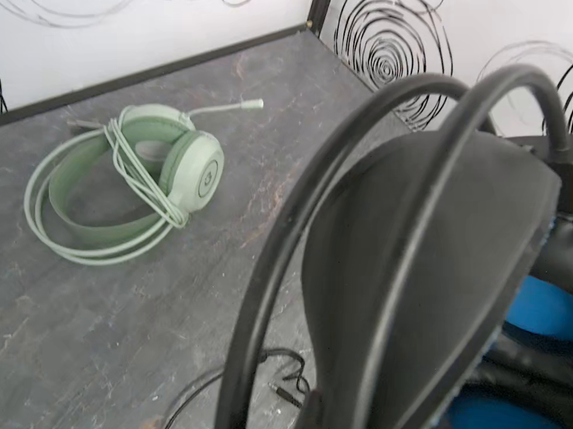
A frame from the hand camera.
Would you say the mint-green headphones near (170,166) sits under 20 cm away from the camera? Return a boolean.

false

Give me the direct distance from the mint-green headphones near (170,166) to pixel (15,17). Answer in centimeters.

about 28.6 cm

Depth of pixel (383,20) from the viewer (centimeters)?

about 78.4 cm

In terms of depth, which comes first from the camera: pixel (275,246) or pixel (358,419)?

pixel (358,419)

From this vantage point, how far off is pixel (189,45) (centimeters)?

about 75.4 cm

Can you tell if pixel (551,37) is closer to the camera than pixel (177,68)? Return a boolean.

true

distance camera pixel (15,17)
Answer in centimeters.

about 55.1 cm

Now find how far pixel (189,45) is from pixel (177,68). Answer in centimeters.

about 6.1 cm

